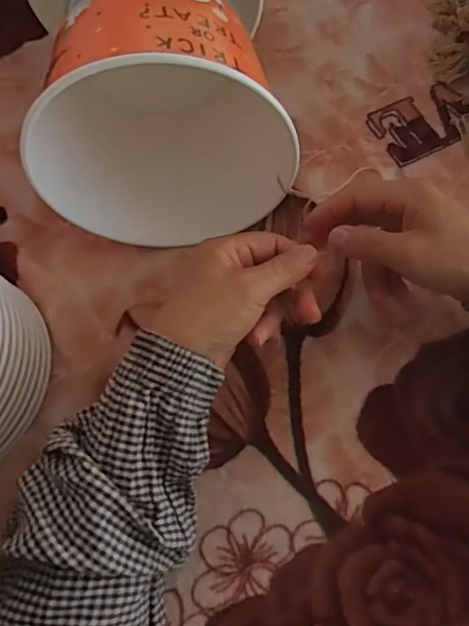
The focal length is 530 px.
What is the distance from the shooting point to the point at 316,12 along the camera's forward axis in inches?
18.80

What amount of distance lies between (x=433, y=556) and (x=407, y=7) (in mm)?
472

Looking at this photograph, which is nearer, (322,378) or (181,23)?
(181,23)

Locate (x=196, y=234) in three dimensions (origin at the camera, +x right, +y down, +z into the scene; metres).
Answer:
(-0.024, -0.059, 0.399)

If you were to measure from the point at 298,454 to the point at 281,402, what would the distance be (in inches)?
1.41

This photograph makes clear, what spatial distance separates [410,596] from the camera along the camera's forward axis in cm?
31.7

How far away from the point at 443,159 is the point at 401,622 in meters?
0.334

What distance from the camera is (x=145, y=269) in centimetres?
41.7

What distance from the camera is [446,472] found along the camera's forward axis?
0.332 meters

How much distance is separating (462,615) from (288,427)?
155 millimetres

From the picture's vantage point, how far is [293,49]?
1.527 feet

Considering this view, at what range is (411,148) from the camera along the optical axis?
16.40 inches

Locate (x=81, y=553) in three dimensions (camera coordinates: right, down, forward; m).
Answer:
(-0.068, 0.114, 0.278)

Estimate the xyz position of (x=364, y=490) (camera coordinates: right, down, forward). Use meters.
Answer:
(0.087, 0.115, 0.340)

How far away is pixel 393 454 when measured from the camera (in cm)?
34.4

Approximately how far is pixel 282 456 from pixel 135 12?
0.934ft

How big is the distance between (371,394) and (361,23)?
0.348 metres

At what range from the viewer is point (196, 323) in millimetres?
295

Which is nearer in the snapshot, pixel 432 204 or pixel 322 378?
pixel 432 204

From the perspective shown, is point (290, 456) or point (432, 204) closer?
point (432, 204)

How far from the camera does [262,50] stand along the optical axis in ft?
1.534
